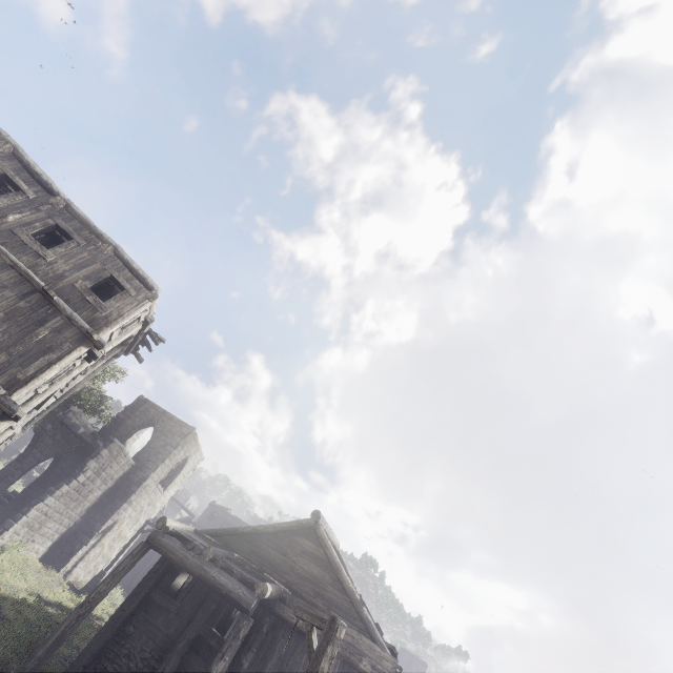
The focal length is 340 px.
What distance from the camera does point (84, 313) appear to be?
37.7 ft

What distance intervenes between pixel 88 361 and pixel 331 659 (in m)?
12.3

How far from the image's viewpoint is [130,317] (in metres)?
12.4

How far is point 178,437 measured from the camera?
89.0 ft

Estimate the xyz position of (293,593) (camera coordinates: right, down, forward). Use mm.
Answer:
(-1580, 9539, 12484)

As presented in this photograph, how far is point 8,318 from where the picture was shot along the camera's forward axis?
10.1 m

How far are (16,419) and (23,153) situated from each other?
9211mm

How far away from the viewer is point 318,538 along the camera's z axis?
1355 cm

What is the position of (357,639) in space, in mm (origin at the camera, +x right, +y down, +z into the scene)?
(694, 10269, 11391)

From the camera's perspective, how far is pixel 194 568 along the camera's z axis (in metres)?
11.1

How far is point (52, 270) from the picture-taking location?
444 inches

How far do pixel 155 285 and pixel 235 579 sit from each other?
35.9 ft

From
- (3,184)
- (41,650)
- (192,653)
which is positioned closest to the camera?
(41,650)

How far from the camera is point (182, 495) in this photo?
58812mm

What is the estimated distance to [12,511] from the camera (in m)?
21.0

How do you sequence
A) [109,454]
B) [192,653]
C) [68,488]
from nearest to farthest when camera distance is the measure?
[192,653] → [68,488] → [109,454]

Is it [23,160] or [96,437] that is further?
[96,437]

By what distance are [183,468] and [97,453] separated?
935 cm

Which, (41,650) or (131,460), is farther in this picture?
(131,460)

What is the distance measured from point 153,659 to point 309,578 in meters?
5.47

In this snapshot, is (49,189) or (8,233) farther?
(49,189)

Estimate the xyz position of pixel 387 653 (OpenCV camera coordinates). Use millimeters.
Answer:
(1692, 10519, 11164)

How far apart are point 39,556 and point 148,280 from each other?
65.8 feet
